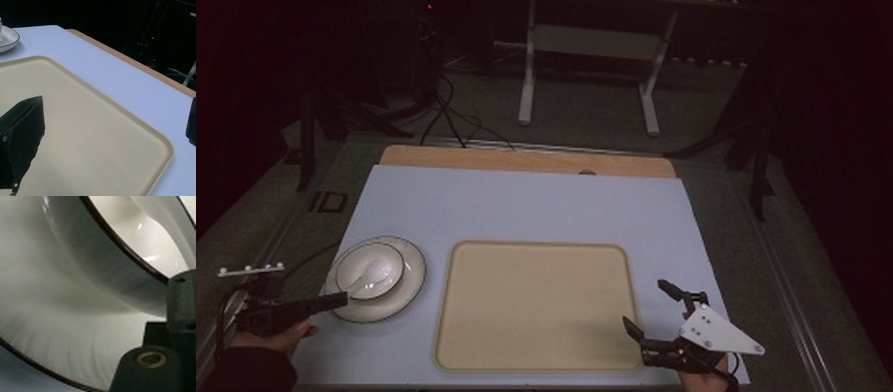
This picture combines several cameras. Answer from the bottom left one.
proximity winner point (87,265) vs point (149,244) ... point (87,265)
d(point (75,273), point (87,265)) (mm) ... 45
point (104,336) / point (98,374) distance (mm) ... 19
point (82,322) distance from viewpoint (mm) ... 157
depth of point (75,273) (mm) ... 169
